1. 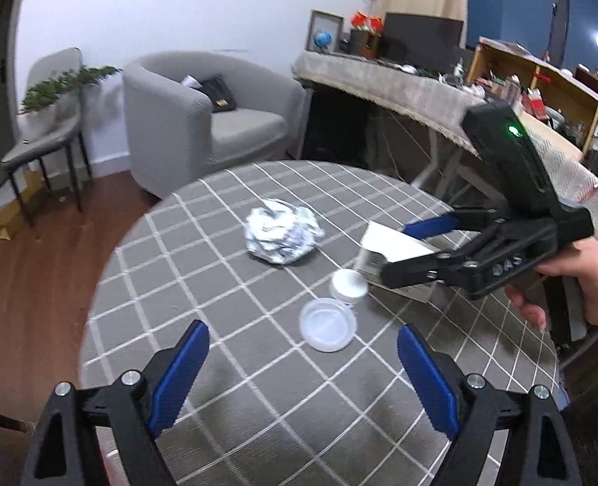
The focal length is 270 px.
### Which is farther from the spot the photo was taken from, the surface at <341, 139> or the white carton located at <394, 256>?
surface at <341, 139>

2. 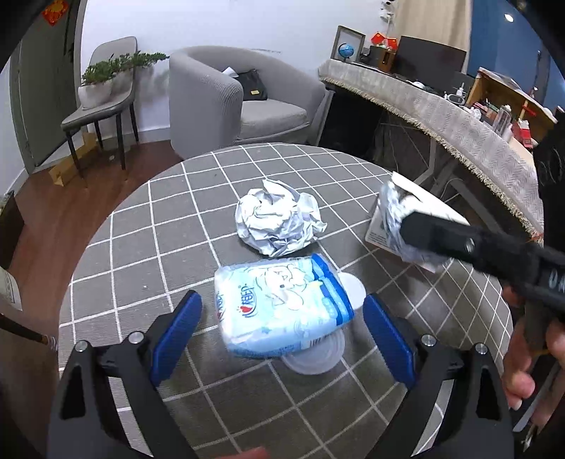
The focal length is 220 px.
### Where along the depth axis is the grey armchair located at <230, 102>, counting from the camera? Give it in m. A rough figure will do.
0.60

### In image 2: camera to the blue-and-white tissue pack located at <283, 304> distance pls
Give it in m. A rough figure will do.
0.11

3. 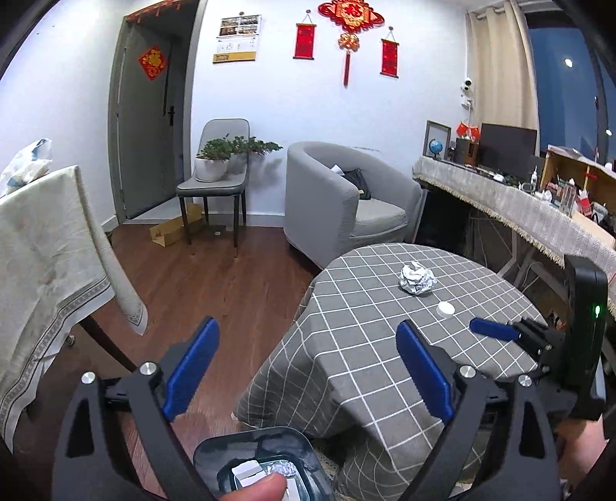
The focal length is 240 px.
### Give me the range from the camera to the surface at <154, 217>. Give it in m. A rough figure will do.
1.84

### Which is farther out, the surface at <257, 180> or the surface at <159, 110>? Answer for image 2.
surface at <159, 110>

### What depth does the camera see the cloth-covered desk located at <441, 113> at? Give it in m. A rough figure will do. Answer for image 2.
0.57

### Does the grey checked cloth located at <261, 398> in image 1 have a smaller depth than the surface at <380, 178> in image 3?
Yes.

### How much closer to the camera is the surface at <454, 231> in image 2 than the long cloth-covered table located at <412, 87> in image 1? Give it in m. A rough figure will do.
0.75

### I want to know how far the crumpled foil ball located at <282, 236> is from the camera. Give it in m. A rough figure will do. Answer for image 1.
0.20

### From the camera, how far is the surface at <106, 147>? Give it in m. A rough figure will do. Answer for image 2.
1.08

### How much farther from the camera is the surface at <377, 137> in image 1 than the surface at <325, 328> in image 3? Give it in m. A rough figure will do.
1.29

